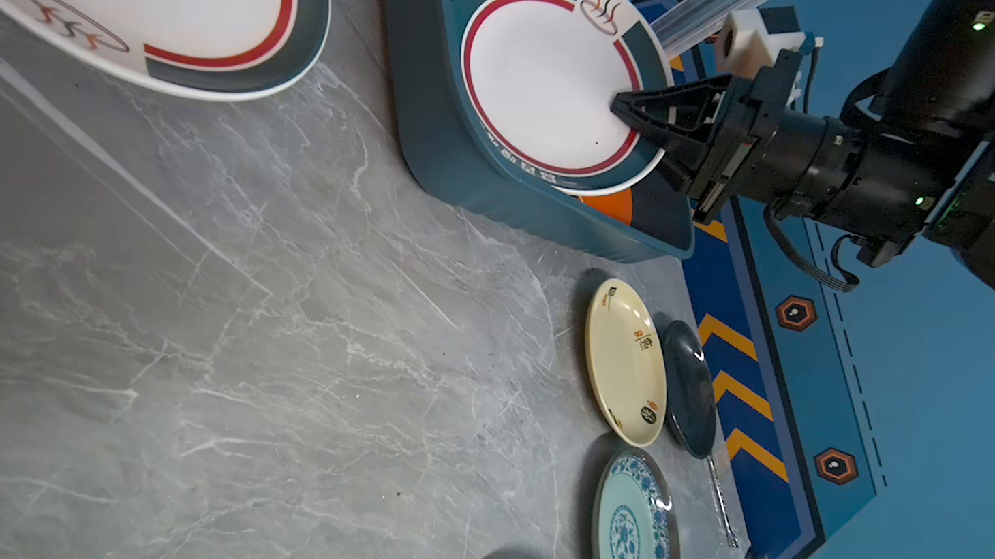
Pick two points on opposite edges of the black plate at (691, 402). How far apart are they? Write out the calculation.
Real size ≈ 14.9 cm
Edges: (684, 322), (694, 455)
Apparent size = √((694 - 684)² + (455 - 322)²) = 133 px
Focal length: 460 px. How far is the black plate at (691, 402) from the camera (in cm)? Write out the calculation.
Distance from the camera = focal length · real size / apparent size = 460 · 14.9 / 133 = 51.5 cm
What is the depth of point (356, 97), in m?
0.28
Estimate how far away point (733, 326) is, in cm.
67.6
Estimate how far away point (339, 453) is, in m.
0.23
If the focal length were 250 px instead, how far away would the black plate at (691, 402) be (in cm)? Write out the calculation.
Distance from the camera = focal length · real size / apparent size = 250 · 14.9 / 133 = 28.0 cm
